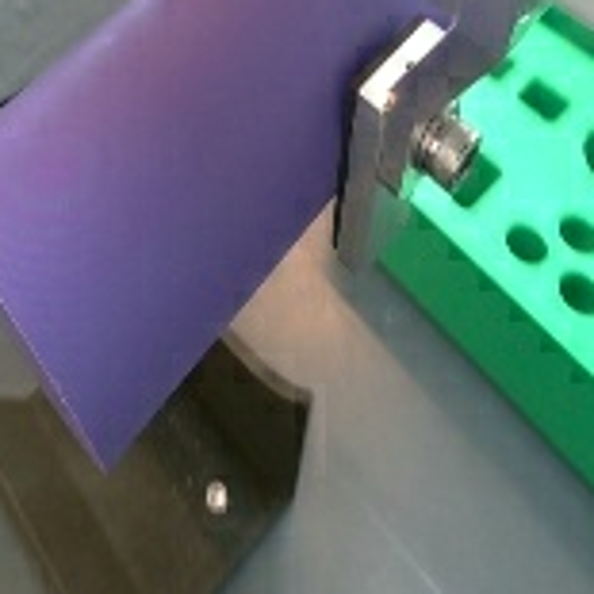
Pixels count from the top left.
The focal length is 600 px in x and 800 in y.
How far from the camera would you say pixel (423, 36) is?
Around 124 millimeters.
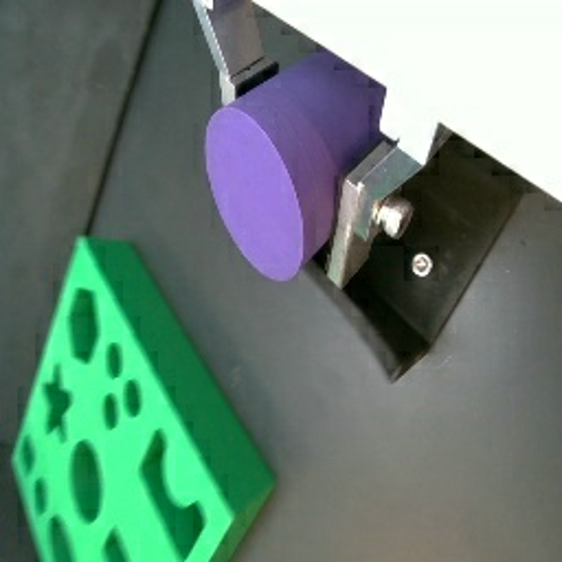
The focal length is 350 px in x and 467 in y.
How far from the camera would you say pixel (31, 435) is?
Around 356 millimeters.
